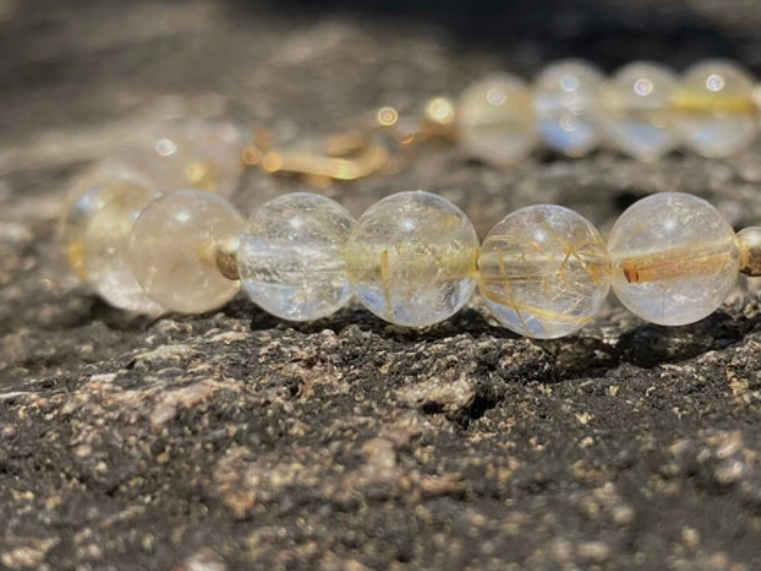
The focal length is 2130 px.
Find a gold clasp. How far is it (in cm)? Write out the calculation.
Location: (354, 148)
Opposite edges: (251, 166), (451, 125)
Span in pixels = √((451 − 251)² + (166 − 125)²) = 204 px
True span ≈ 1.5 cm
Depth = focal length × true span ÷ span in pixels = 2130 × 1.5 ÷ 204 = 15.7 cm
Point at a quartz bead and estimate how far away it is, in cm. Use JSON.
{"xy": [110, 237], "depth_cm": 13.5}
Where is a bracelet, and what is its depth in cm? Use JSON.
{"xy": [555, 252], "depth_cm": 12.8}
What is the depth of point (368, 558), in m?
0.113
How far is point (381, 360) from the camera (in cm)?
12.7
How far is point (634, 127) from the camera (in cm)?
15.1
